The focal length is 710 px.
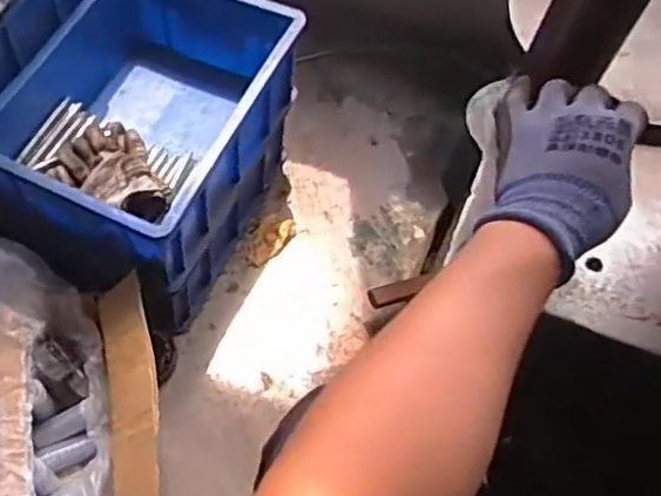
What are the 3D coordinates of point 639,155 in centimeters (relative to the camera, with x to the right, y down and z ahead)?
(28.2, -8.4, 71.5)

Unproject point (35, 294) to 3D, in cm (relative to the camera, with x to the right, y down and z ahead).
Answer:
(-38.5, 6.1, 88.5)

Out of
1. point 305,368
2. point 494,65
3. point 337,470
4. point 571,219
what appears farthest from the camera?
point 494,65

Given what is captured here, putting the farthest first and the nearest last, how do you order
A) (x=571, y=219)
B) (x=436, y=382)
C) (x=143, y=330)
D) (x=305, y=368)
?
(x=305, y=368) > (x=143, y=330) > (x=571, y=219) > (x=436, y=382)

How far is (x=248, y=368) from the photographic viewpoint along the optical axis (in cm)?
101.0

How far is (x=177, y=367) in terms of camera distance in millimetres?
988

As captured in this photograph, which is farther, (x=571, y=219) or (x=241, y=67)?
(x=241, y=67)

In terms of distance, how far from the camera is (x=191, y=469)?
0.910m

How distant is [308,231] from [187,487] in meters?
0.446

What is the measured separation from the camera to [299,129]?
1226 mm

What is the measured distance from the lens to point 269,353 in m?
1.027

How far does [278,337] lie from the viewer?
1.040 m

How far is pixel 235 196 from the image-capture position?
1.012 meters

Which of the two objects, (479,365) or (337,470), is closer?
(337,470)

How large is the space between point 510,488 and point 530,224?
0.572 meters

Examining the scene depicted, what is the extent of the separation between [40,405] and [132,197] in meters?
0.293

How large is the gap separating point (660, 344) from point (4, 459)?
689 mm

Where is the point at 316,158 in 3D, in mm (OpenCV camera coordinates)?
(-27, -149, 1214)

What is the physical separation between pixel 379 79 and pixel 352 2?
0.146 metres

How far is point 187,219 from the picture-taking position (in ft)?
2.774

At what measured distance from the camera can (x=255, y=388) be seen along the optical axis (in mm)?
998

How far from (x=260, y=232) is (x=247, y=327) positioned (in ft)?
0.514
